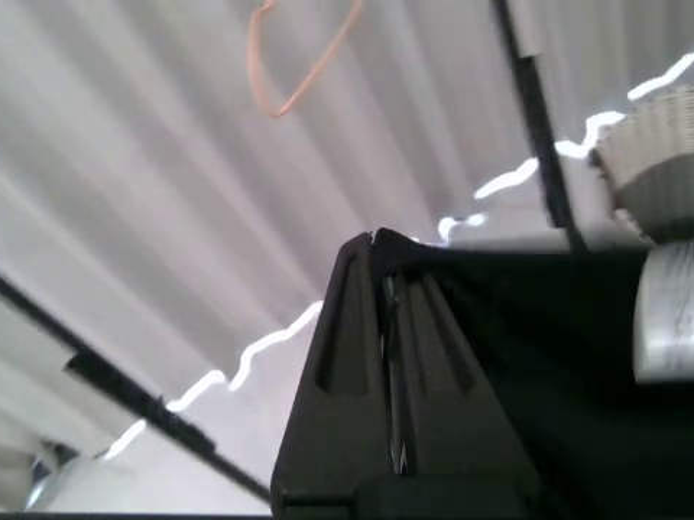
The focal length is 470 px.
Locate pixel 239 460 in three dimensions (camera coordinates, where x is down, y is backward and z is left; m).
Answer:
(0.565, -1.309, 0.302)

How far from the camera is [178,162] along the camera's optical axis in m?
1.21

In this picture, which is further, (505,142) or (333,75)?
(505,142)

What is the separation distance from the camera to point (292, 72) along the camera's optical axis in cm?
120.0

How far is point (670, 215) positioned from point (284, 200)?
95.6 centimetres

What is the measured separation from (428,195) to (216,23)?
2.528ft

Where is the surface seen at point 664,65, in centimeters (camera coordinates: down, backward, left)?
(-67.4, -164.0, -110.0)

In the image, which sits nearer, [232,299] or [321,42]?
[321,42]

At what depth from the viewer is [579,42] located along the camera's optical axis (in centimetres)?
145.6

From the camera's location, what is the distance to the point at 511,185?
63.30 inches

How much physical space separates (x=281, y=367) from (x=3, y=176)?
903 millimetres

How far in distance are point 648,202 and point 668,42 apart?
95.0 cm

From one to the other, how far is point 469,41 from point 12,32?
1.11 metres

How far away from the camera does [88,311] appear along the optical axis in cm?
130.3

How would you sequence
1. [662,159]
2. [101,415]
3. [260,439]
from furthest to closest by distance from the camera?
[101,415] > [260,439] > [662,159]

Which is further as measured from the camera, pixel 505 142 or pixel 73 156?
pixel 505 142

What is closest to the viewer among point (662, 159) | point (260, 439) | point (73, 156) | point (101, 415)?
point (662, 159)

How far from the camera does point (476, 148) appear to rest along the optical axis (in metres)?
1.50

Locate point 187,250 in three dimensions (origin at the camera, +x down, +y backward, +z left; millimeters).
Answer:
(-26, -1337, 457)

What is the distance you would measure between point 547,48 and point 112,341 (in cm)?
157.3

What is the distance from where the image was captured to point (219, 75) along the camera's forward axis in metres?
1.14

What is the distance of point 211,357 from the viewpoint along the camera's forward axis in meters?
1.50

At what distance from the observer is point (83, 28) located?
100.1 centimetres
